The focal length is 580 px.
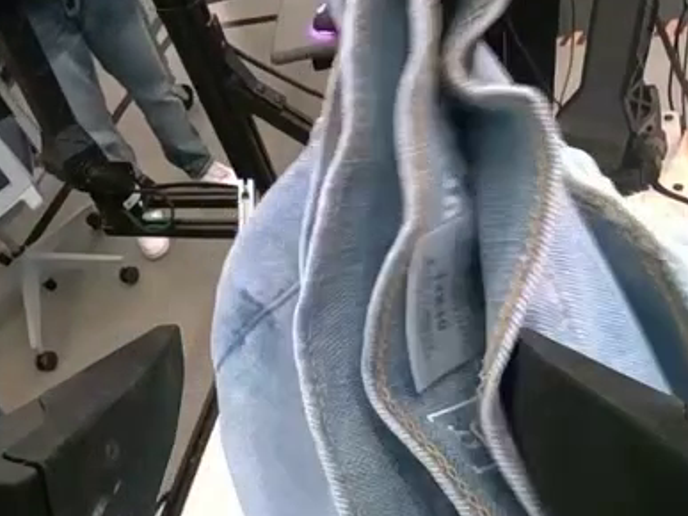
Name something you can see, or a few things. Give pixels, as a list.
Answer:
- garment (429, 289)

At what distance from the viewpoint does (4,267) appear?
2.17 meters

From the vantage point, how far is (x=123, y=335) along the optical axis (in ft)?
5.95

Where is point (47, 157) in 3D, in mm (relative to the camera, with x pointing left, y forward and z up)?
(382, 703, 129)

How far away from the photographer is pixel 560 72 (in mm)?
851

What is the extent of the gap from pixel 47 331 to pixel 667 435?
84.43 inches

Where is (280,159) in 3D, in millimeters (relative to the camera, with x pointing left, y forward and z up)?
(75, 662, 114)

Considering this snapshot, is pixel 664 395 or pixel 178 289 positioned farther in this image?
pixel 178 289

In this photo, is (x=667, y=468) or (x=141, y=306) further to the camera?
(x=141, y=306)

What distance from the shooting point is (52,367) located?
1795 millimetres

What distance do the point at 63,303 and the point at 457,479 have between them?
7.044 feet

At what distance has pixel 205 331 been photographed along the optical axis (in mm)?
1741

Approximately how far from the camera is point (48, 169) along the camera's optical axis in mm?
706

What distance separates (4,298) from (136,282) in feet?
1.91

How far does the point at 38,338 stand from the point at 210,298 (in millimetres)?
619

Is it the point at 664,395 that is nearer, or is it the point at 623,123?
the point at 664,395

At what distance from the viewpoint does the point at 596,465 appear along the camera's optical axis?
82 mm

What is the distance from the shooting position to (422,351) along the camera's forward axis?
109mm
